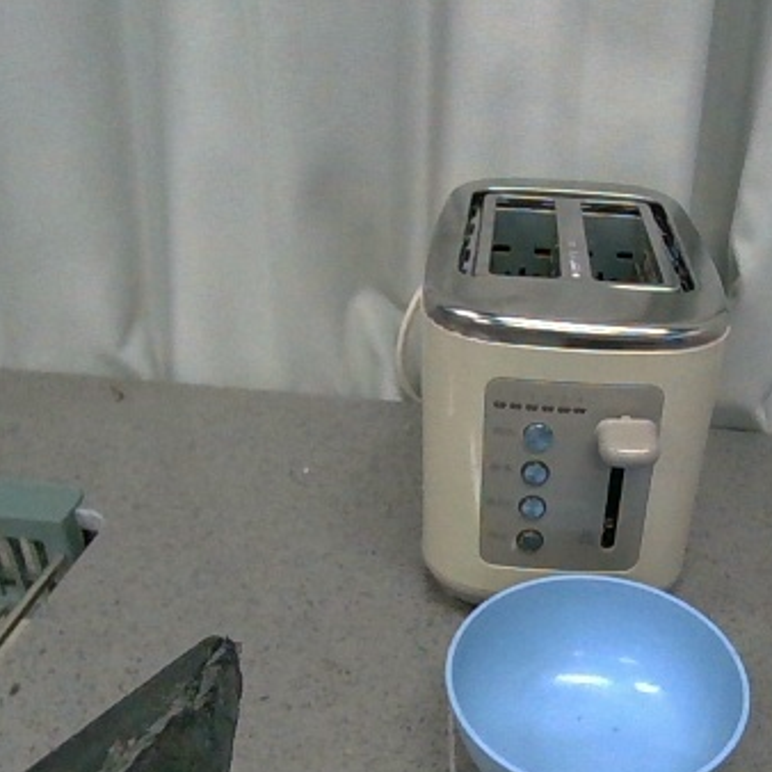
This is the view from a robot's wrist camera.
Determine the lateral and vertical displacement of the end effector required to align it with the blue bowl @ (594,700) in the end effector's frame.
0.026m right, 0.249m down
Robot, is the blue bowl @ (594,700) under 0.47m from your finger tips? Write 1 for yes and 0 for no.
1
